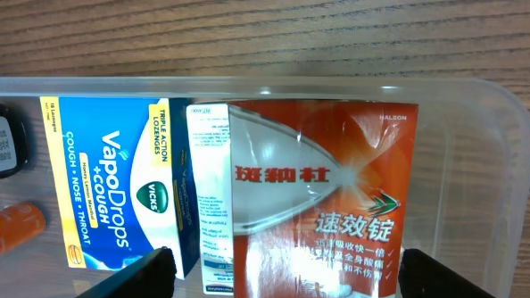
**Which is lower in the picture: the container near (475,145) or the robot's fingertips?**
The robot's fingertips

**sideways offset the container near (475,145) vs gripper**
Right: 11.3 centimetres

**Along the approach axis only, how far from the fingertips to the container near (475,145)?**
8.7 centimetres

